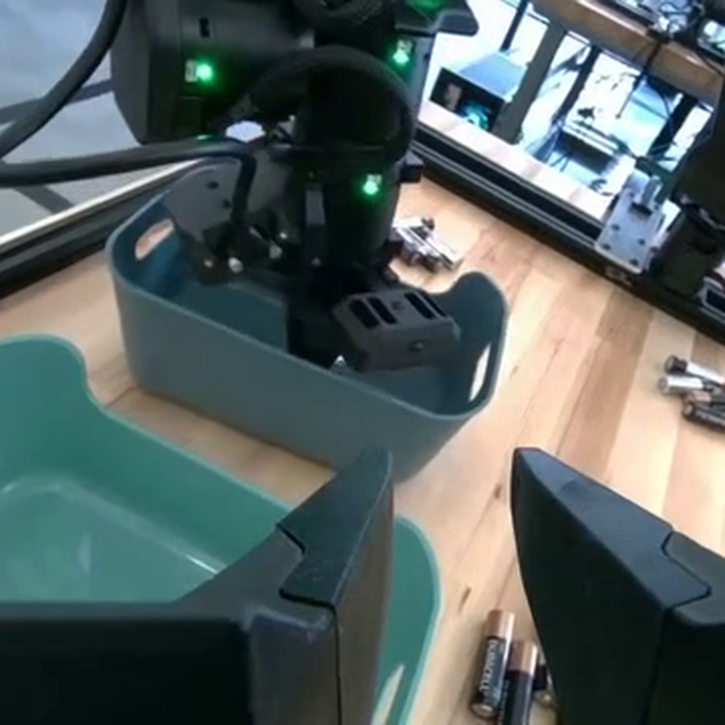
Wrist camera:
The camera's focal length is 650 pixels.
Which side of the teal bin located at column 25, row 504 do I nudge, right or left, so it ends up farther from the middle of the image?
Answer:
right
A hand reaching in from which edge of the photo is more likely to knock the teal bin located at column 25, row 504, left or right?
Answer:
left
